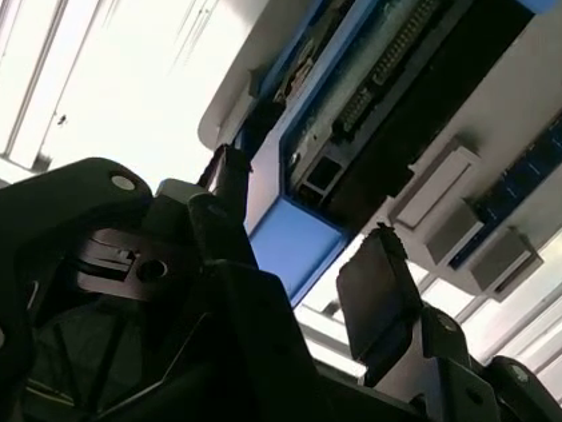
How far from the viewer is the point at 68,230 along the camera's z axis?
85 mm

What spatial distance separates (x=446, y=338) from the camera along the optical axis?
0.11 m

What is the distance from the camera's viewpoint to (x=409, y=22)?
4.68 inches

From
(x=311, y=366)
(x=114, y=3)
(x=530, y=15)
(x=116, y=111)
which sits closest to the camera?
(x=311, y=366)

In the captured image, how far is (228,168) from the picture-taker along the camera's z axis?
142mm

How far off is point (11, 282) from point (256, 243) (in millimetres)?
74

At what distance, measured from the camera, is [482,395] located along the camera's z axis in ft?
0.31

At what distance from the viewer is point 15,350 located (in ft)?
0.20

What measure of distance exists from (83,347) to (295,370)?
1.36m

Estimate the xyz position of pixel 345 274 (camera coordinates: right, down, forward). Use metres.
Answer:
(0.019, 0.019, 0.154)

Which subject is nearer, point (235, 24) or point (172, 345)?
point (172, 345)

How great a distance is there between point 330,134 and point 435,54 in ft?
0.10

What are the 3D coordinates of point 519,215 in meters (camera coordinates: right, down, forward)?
(0.138, 0.003, 0.309)

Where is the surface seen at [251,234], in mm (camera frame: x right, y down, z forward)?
(-8, 6, 137)

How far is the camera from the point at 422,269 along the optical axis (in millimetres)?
326

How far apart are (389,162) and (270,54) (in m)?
0.15

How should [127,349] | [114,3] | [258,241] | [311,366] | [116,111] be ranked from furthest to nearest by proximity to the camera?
[127,349]
[116,111]
[114,3]
[258,241]
[311,366]

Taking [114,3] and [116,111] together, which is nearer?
[114,3]

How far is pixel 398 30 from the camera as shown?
0.12m

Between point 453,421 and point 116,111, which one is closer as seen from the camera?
point 453,421

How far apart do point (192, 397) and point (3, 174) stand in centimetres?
27.2

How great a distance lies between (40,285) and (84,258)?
1.2 cm

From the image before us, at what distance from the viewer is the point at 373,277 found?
0.14 m
